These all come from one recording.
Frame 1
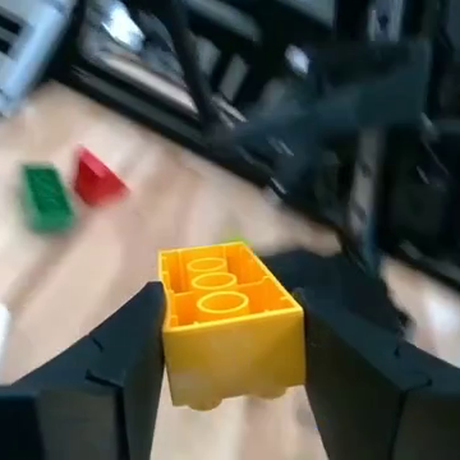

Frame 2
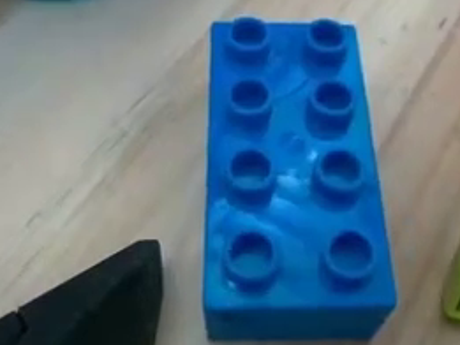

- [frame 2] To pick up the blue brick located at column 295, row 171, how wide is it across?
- Somewhere near 32 millimeters.
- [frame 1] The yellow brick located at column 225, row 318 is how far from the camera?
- The depth is 90 millimeters.
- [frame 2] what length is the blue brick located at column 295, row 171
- Looks like 66 millimeters.
